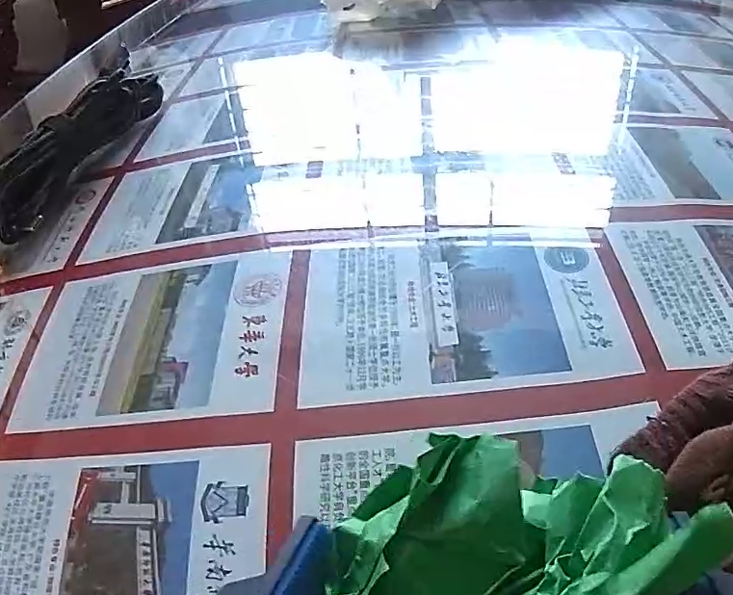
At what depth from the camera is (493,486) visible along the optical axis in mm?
98

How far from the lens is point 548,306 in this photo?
0.17m

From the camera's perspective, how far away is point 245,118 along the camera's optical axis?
30.6 cm

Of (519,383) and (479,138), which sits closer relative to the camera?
(519,383)

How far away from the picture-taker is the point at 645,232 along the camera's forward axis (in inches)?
7.77

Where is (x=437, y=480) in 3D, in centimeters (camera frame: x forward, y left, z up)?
(10.3, -1.2, -3.3)

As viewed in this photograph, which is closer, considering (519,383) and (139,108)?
(519,383)

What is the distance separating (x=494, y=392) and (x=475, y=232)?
0.07m

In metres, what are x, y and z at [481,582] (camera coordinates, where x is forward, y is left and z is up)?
(0.092, -0.018, -0.049)

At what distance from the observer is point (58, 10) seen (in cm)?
159.4

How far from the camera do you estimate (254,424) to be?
0.16m

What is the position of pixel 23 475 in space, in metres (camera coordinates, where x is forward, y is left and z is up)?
(0.153, 0.107, -0.048)

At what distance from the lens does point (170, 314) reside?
195 mm

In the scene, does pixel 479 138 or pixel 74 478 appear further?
pixel 479 138

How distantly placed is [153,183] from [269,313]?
0.401 ft

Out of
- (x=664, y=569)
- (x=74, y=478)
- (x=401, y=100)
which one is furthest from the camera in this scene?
(x=401, y=100)

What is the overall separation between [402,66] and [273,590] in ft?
1.02

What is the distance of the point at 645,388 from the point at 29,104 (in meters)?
0.50

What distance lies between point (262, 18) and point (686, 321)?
44.4cm

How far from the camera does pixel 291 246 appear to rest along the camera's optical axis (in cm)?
21.3

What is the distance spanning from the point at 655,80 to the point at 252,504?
31.5cm

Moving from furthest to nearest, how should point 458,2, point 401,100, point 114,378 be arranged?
point 458,2
point 401,100
point 114,378

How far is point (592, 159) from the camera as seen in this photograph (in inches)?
9.35
